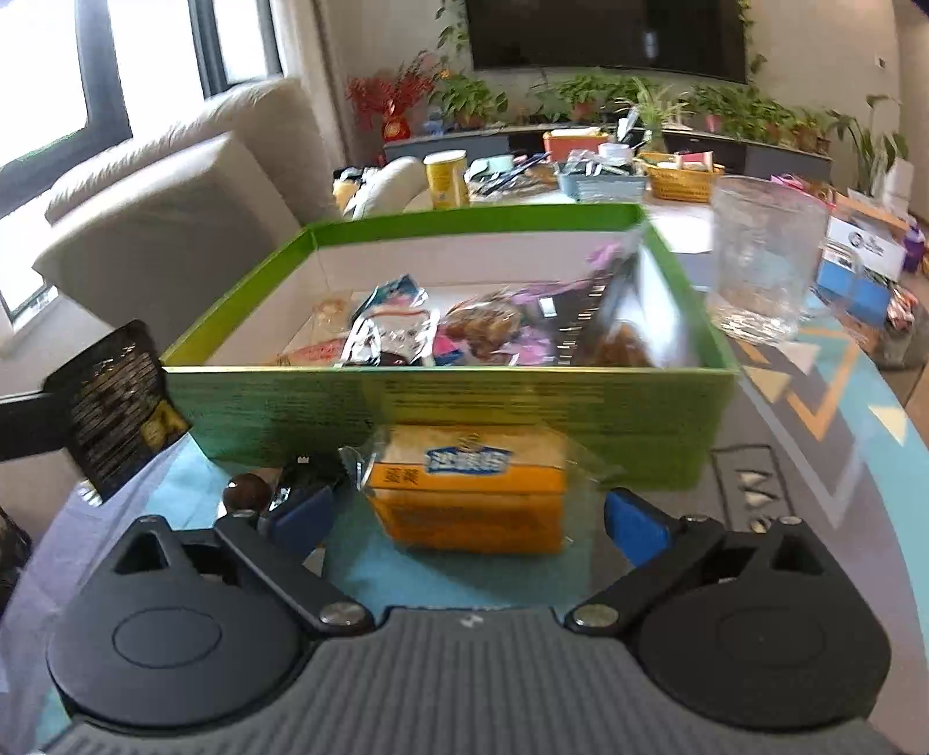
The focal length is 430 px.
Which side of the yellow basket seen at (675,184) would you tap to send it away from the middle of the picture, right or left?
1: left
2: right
1: left
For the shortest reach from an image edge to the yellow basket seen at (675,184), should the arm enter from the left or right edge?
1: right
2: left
1: right
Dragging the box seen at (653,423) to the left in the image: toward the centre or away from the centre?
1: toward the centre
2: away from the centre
1: toward the centre
